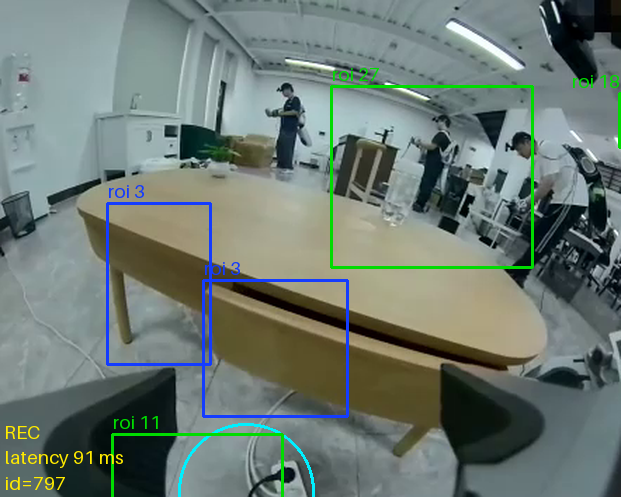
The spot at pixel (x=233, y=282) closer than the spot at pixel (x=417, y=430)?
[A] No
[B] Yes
B
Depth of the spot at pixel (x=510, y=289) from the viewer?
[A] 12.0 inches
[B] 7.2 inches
A
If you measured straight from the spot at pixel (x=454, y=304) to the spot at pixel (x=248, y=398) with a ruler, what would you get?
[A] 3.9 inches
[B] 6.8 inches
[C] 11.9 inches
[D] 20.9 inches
D
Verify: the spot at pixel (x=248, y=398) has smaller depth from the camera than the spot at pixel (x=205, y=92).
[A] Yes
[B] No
A
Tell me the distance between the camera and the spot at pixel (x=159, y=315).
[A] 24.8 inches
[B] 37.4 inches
A
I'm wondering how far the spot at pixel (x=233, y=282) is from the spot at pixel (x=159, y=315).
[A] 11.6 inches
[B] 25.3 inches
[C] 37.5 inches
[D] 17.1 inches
B
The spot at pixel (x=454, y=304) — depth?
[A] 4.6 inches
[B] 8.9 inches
B
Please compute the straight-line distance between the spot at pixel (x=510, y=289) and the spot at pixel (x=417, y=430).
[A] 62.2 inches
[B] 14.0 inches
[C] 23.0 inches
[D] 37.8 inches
B
